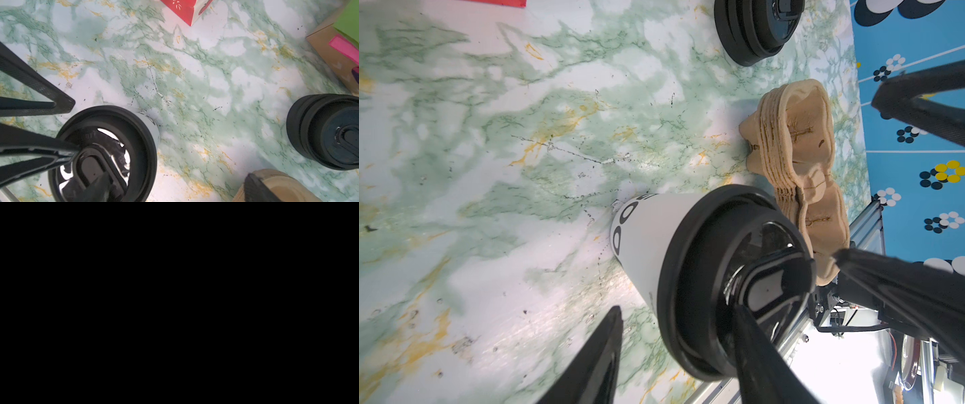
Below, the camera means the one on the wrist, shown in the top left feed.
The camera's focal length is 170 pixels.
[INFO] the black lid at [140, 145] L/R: Left.
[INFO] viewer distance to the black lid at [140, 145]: 0.130 meters.
